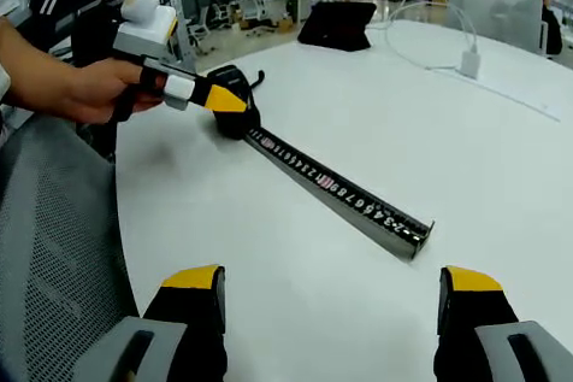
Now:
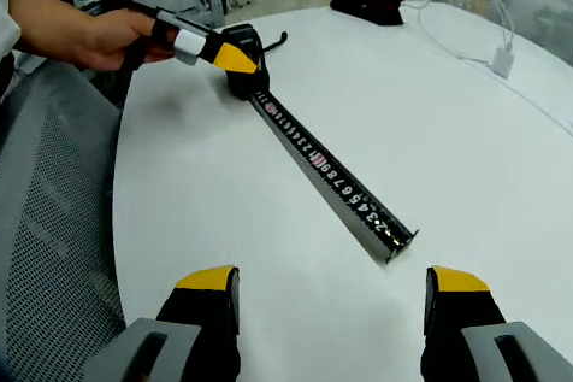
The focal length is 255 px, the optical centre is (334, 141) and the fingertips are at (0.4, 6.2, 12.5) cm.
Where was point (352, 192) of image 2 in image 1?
[364, 203]
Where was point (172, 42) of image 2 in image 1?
[162, 88]
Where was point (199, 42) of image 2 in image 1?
[188, 86]
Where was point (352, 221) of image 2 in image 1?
[370, 228]
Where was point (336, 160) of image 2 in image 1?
[343, 178]
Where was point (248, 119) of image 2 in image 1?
[246, 157]
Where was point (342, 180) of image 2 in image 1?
[353, 195]
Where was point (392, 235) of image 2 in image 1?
[412, 232]
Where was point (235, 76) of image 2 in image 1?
[226, 117]
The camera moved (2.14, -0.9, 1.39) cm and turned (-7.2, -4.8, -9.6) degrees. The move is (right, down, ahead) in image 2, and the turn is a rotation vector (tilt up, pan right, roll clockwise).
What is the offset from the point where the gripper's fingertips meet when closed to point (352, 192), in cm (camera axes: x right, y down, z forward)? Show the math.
Same point in image 1: (364, 203)
Lens distortion: small
With the camera's turn undone = (364, 203) rotated by (7.2, 4.8, 9.6) degrees = (377, 176)
Disparity in x = 377 − 352 = 25 px
Pixels from centre = 377 − 334 = 43 px
Depth = (focal length × move right − pixels from centre × move ahead) / disparity = (255 × 2.14 − 43 × 1.39) / 25 = (545.7 − 59.77) / 25 = 485.93 / 25 = 19.4 cm
Right of the camera = (x − centre x) × depth / focal length = (352 − 334) × 19.4 / 255 = 1.4 cm
Down from the camera = (y − centre y) × depth / focal length = (192 − 141) × 19.4 / 255 = 3.9 cm
Offset = (right, down, depth) − fingertips = (1.4, 3.9, 19.4) − (0.4, 6.2, 12.5) = (1.0, -2.3, 6.9) cm
Between the fingers? no
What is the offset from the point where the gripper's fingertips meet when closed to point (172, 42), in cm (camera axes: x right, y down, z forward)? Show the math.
Same point in image 1: (162, 88)
Lens distortion: too large to triangulate
Depth ≈ 21.7 cm
Right of the camera ≈ -17.2 cm
Down from the camera ≈ -10.6 cm
Offset = (right, down, depth) − fingertips = (-17.2, -10.6, 21.7) − (0.4, 6.2, 12.5) = (-17.6, -16.8, 9.2) cm
Between the fingers? no
